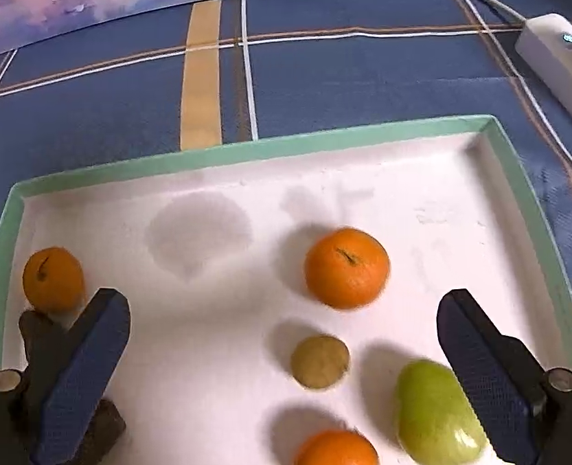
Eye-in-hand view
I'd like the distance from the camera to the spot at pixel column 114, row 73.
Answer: Roughly 28.6 cm
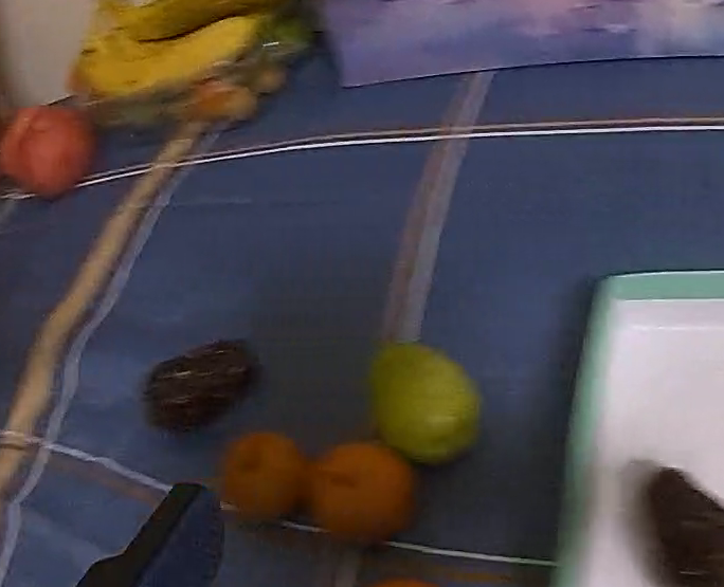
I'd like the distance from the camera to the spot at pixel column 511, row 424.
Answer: Roughly 23.6 cm
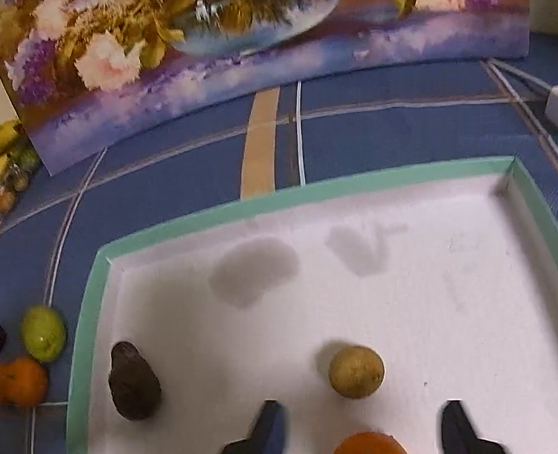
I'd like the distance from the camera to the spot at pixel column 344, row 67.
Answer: Roughly 36.0 cm
